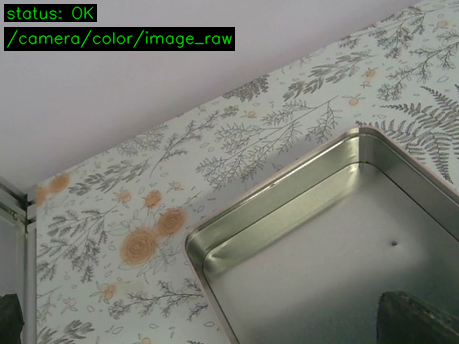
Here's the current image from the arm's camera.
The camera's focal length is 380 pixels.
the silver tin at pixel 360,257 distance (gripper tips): 24.9 cm.
